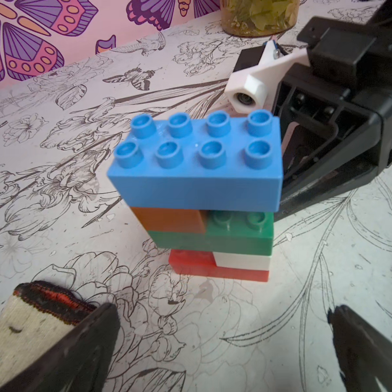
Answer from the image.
- three-part gripper move to the long blue brick near (x=198, y=176) (centimeters): left 1.0 / up 5.9 / forward 0.7
- three-part gripper move to the long green brick near (x=228, y=237) (centimeters): right 0.1 / up 2.2 / forward 2.3
- three-part gripper move to the short brown-orange brick near (x=169, y=219) (centimeters): left 2.6 / up 3.3 / forward 2.1
